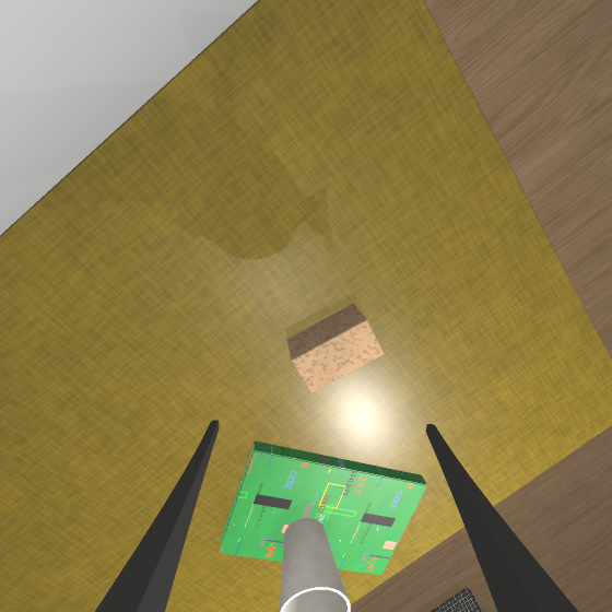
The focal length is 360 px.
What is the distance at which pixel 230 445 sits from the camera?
16.13 inches

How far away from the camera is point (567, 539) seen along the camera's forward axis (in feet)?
5.291

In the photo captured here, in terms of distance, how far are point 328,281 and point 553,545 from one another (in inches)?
78.09

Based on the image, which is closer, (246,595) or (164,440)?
(164,440)

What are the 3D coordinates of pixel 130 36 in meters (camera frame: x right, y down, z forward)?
(-0.160, -0.245, 0.329)

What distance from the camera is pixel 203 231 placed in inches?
13.30

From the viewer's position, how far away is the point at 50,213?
0.318m

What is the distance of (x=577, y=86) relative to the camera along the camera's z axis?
104.5cm

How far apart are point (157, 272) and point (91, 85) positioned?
194mm

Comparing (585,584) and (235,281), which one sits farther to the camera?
(585,584)

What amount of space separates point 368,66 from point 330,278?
0.190 m

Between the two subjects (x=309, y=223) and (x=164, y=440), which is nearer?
(x=309, y=223)

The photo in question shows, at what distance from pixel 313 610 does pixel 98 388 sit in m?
0.327

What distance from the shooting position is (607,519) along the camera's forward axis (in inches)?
63.23

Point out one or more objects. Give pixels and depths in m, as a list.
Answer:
- box [333, 348]: 0.332 m
- cup [310, 571]: 0.363 m
- book [325, 495]: 0.426 m

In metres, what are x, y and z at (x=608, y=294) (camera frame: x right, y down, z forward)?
(1.057, -0.040, 1.263)

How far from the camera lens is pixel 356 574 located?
0.494m

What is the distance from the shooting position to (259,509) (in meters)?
0.420
